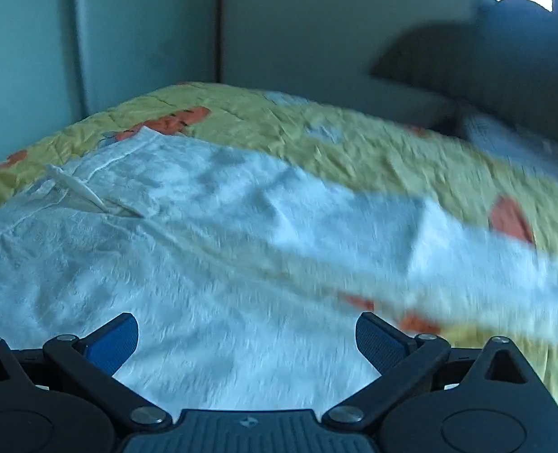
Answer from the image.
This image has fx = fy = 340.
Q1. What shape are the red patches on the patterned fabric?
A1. They are irregular blotches without a neat geometric outline.

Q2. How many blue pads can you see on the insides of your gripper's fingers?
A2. Two blue pads.

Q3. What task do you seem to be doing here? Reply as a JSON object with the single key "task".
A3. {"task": "handling or straightening a light blue cloth on a bed"}

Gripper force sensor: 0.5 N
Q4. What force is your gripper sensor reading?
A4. 0.5 N

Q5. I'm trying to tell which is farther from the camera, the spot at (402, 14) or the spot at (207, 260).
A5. spot at (402, 14)

